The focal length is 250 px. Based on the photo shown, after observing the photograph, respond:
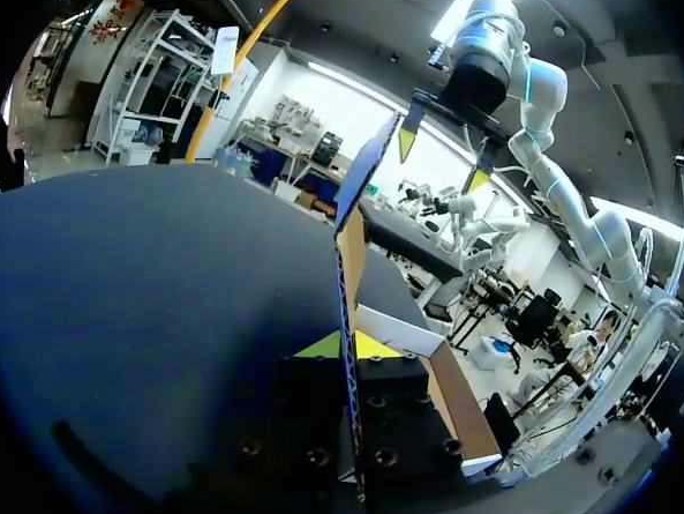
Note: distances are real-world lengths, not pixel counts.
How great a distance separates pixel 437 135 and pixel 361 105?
164.1 centimetres

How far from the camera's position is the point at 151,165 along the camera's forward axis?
0.396m

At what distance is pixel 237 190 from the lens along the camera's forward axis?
0.559 metres

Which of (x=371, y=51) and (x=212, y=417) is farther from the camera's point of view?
(x=371, y=51)

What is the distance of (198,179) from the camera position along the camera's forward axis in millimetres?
480

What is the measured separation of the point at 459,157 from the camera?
14.260 ft

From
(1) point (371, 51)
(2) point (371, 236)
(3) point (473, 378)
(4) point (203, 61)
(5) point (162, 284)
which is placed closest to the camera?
(5) point (162, 284)

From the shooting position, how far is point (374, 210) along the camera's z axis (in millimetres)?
1710

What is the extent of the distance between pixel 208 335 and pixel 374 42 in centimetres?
486.3

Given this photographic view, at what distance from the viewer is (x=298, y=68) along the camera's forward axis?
3832 mm

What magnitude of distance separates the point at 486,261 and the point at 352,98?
4.046 metres

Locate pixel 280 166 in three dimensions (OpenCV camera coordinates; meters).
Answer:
(-1.108, -1.605, 4.073)

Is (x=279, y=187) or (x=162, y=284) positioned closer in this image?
(x=162, y=284)

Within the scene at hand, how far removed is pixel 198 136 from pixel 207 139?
3.279 meters

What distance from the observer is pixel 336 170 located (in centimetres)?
430.1

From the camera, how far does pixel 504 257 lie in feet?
5.056

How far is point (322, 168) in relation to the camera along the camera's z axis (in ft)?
13.295

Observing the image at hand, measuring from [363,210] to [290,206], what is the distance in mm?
860

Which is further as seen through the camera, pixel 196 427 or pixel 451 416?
pixel 451 416

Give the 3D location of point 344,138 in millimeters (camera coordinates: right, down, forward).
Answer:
(33, -2285, 4304)

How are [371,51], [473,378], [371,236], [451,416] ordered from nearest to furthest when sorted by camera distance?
[451,416] → [371,236] → [473,378] → [371,51]

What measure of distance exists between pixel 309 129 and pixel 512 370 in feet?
17.191

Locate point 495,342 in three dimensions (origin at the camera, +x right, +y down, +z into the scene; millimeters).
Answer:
(1651, 954, 2153)
